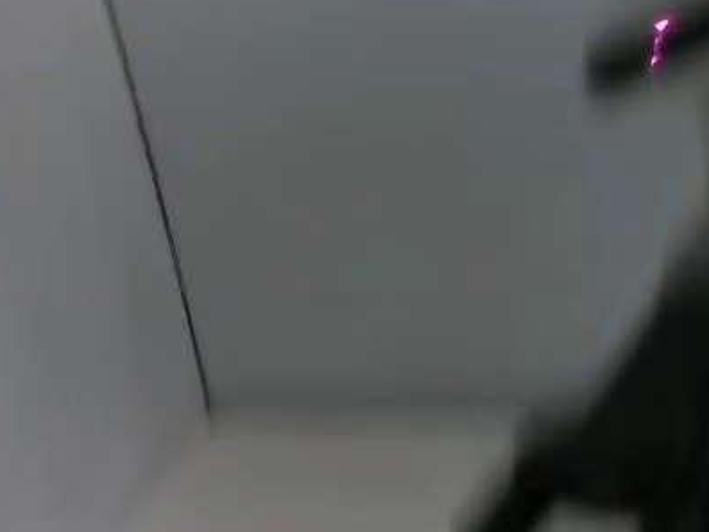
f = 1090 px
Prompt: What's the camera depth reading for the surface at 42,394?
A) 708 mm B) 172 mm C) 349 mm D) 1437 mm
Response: A

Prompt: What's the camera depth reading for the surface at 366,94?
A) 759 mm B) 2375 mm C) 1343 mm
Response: A

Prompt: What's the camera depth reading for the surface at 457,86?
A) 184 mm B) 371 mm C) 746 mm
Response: C

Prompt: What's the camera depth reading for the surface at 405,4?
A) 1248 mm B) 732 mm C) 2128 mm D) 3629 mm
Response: B

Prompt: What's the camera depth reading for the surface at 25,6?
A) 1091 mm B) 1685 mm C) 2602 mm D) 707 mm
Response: D

